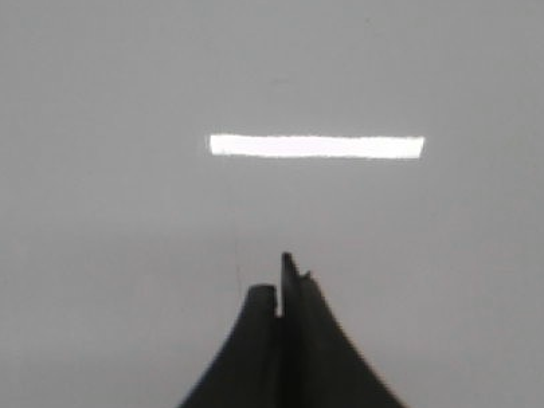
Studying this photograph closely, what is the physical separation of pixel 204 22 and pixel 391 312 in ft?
0.555

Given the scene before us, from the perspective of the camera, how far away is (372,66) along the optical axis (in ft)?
1.060

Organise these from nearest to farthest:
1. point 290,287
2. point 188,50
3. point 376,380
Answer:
1. point 376,380
2. point 290,287
3. point 188,50

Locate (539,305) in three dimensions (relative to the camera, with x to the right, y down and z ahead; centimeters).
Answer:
(13.0, 4.9, 32.8)

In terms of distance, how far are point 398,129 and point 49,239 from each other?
0.179 metres

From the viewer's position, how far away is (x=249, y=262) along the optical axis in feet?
1.071

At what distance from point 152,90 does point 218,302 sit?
10.9cm

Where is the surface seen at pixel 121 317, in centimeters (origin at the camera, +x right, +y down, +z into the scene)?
(-7.3, 5.5, 32.7)

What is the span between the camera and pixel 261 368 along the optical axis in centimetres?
8.6

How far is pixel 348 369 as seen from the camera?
0.281ft

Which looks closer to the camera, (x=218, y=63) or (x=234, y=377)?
(x=234, y=377)

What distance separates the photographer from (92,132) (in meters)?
0.323

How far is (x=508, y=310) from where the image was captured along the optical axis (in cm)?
32.8

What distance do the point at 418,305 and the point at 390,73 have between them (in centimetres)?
11.5

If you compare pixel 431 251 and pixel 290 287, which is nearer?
pixel 290 287

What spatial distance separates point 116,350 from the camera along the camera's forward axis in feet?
1.075

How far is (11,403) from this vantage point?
12.91 inches

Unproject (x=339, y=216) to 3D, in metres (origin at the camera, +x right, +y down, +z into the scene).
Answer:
(0.033, 0.006, 0.326)

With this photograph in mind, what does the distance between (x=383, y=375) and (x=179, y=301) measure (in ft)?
0.345

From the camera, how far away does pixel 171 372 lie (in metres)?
0.328

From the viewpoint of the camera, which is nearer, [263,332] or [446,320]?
[263,332]

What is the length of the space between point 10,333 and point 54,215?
0.060 meters

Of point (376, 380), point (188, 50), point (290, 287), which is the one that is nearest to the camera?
point (376, 380)
